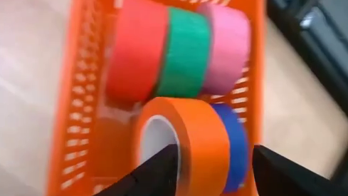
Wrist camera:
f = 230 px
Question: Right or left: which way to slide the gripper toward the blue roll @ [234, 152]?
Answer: right

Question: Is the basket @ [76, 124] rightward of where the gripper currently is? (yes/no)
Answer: no

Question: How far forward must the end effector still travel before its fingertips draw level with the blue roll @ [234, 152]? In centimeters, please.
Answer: 2.2 centimeters

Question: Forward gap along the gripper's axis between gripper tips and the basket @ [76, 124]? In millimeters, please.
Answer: 18 millimeters

